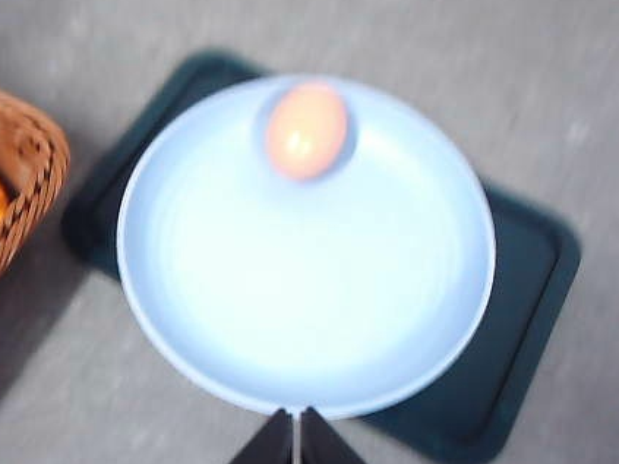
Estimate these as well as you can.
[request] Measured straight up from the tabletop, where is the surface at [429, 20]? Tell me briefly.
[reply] Its height is 0.0 cm.
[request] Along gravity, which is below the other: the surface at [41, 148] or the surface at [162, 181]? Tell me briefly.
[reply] It's the surface at [162, 181].
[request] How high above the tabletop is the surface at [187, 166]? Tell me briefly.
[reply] It's 1.7 cm up.
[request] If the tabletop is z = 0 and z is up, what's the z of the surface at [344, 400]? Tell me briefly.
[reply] Its height is 2.6 cm.
